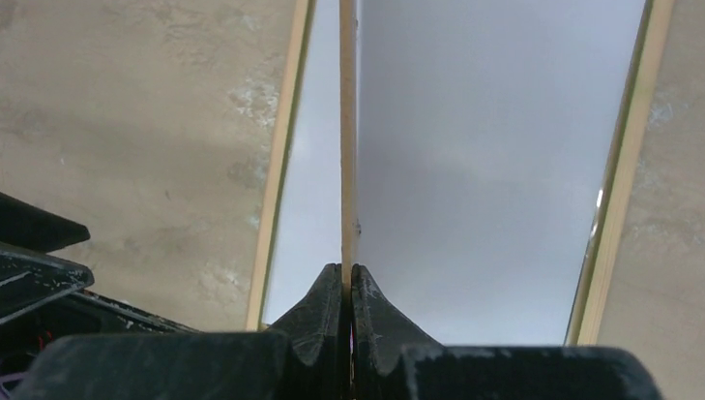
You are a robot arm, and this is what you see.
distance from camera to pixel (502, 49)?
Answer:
Roughly 0.395 m.
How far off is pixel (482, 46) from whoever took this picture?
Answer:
Around 0.398 m.
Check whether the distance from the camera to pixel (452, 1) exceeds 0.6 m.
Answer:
no
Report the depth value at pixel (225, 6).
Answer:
About 0.450 m.
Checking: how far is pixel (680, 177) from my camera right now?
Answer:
Somewhere near 0.369 m.
